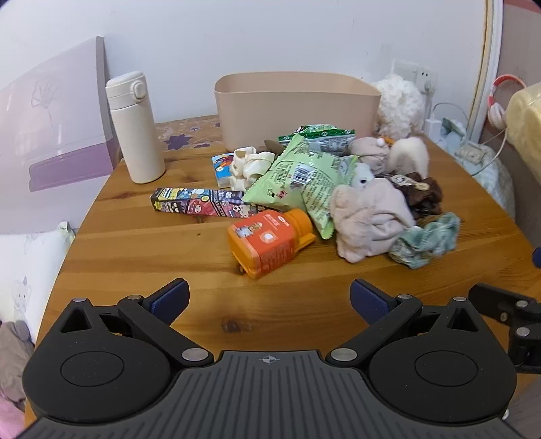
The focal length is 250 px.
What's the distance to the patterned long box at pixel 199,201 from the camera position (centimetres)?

approximately 30.2 cm

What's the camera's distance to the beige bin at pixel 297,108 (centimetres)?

approximately 36.1 cm

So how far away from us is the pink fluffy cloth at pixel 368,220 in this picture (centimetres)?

approximately 22.2 cm

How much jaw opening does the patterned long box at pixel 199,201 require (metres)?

approximately 0.034 m

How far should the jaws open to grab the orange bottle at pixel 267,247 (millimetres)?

approximately 59 mm

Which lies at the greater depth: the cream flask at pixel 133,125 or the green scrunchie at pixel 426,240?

the cream flask

